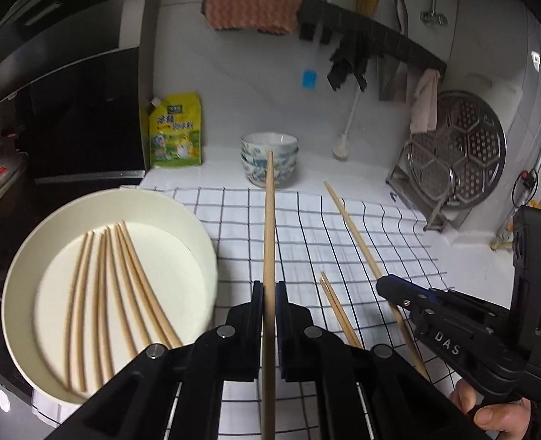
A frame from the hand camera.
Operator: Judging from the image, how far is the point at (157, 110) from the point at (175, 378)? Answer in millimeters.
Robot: 531 mm.
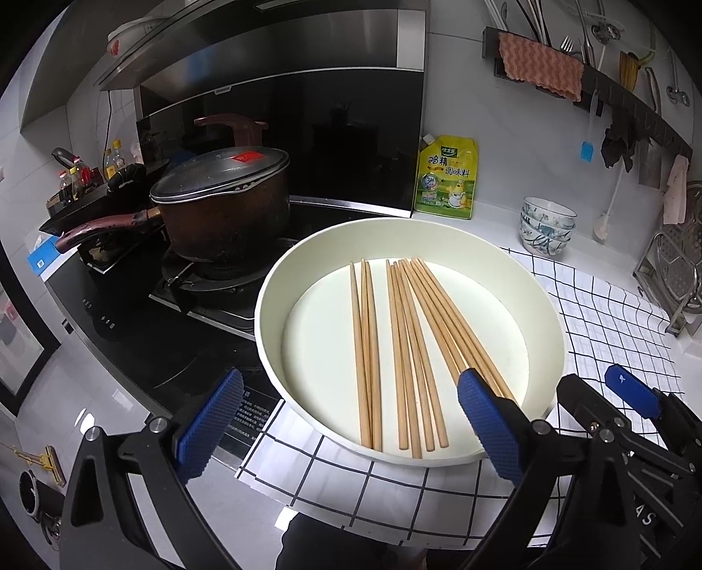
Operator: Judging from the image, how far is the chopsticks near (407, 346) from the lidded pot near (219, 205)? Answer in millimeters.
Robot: 240 mm.
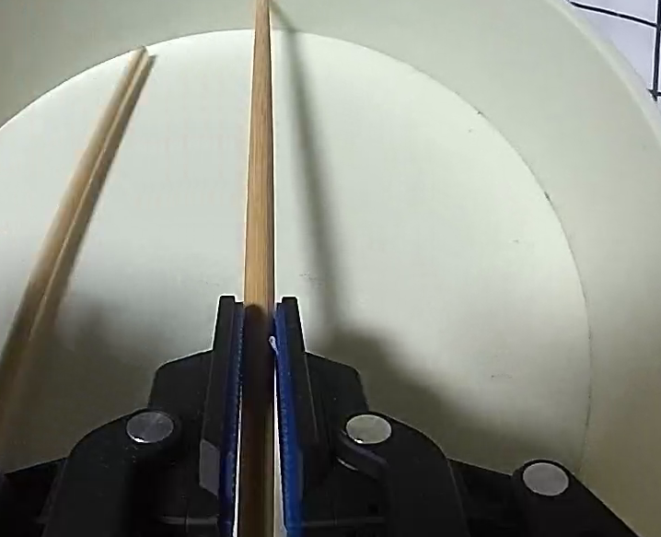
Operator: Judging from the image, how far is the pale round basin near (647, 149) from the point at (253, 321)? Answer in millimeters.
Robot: 96 mm.
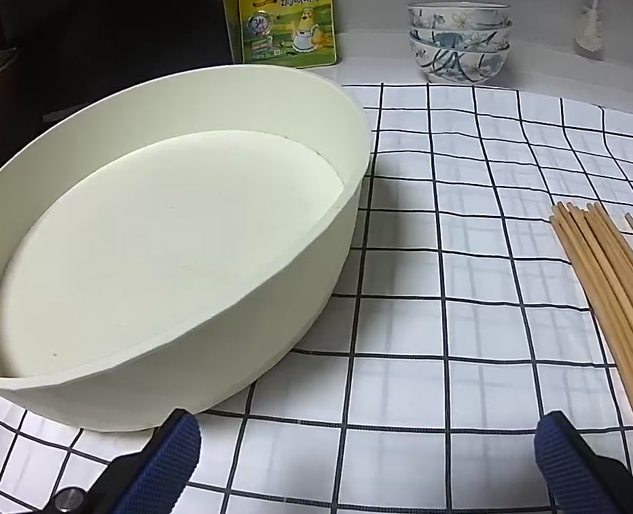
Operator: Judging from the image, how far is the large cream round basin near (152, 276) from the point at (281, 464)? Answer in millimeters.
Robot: 128 mm.
